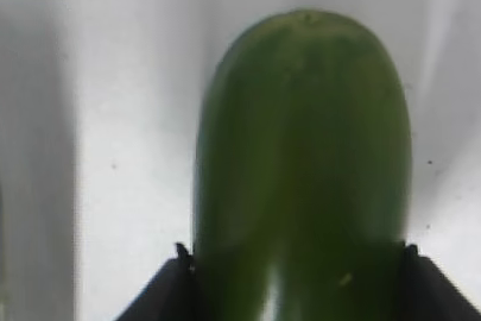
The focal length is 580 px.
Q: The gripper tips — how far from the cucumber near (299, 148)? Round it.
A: about 4 cm
